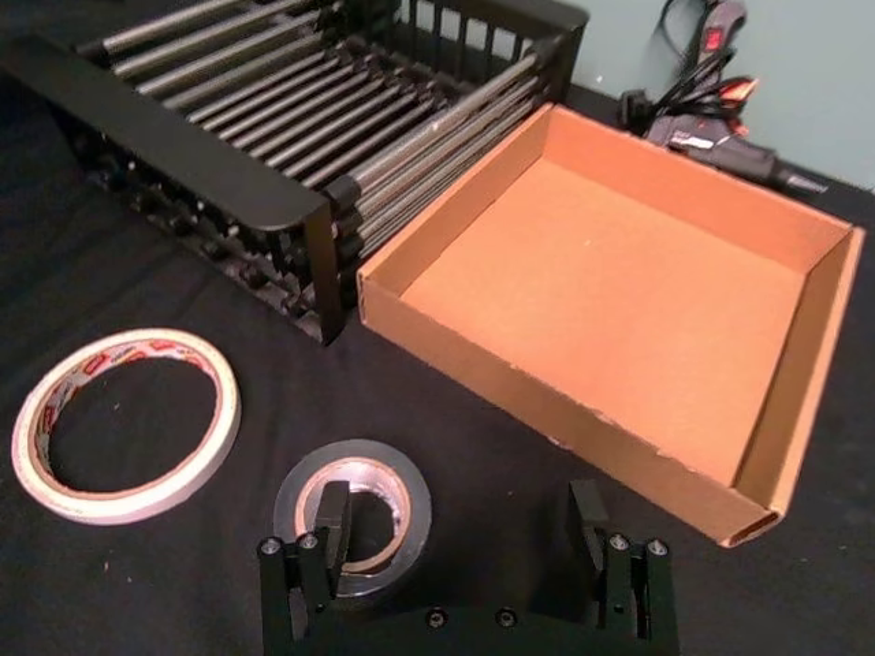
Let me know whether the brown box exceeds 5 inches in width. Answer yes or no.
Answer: Yes
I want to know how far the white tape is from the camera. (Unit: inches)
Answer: 8.3
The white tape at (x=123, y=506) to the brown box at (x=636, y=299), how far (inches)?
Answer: 10.7
